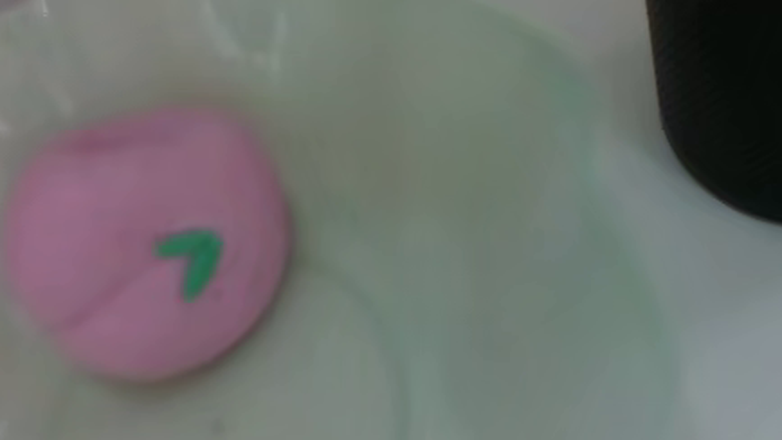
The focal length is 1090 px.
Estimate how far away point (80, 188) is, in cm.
24.7
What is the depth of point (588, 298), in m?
0.266
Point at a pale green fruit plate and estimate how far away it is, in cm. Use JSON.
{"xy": [471, 208], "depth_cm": 28.3}
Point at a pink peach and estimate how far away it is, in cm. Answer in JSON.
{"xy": [145, 242], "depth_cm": 24.6}
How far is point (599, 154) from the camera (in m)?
0.289
